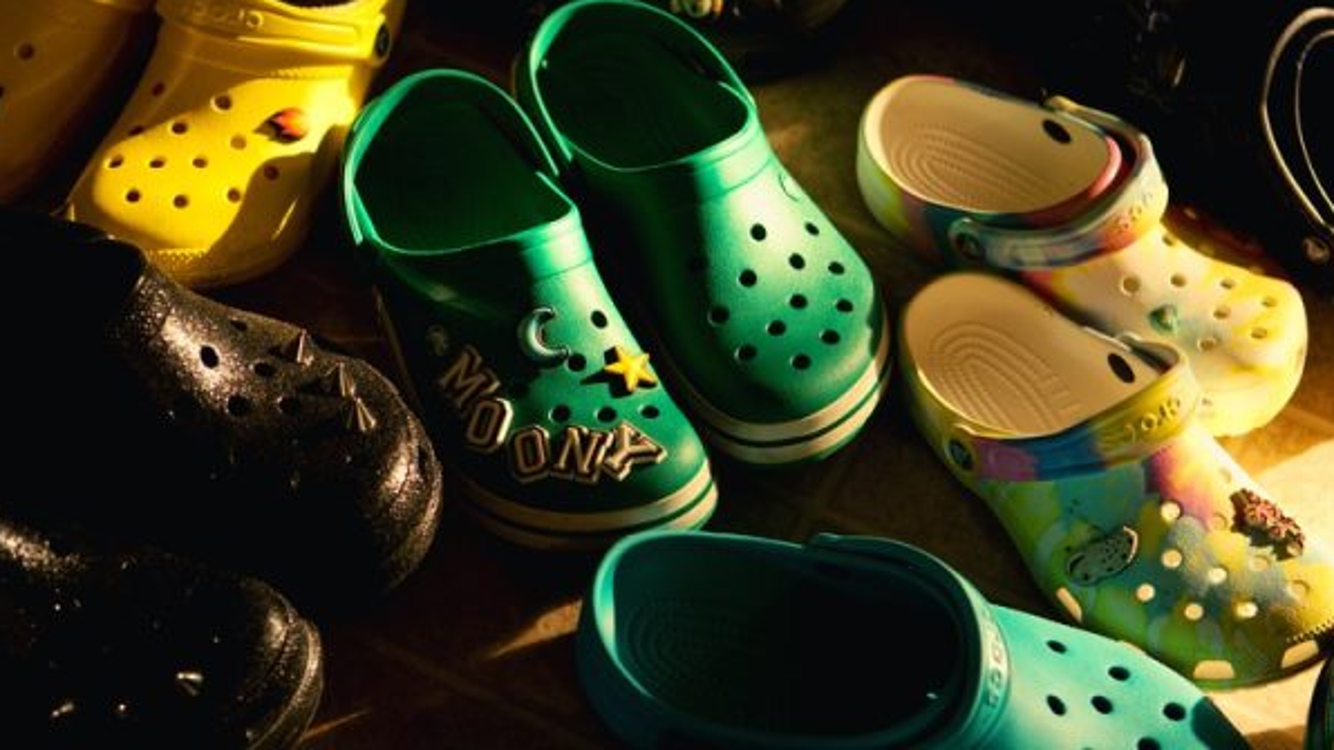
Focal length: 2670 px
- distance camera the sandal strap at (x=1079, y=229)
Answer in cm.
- Relative to the camera, the sandal strap at (x=1079, y=229) sits at a depth of 125.1 cm.
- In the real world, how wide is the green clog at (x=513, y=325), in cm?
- Width-wise, the green clog at (x=513, y=325) comes in at 9.8 cm.
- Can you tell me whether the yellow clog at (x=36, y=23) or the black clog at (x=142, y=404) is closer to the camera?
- Between the yellow clog at (x=36, y=23) and the black clog at (x=142, y=404), the one that comes first in depth is the black clog.
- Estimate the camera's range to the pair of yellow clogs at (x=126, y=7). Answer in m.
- The distance from the camera to the pair of yellow clogs at (x=126, y=7) is 1.299 m.
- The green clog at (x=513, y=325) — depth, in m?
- The green clog at (x=513, y=325) has a depth from the camera of 1.190 m.
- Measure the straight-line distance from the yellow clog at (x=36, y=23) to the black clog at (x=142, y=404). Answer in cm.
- distance from the yellow clog at (x=36, y=23) to the black clog at (x=142, y=404) is roughly 25.7 cm
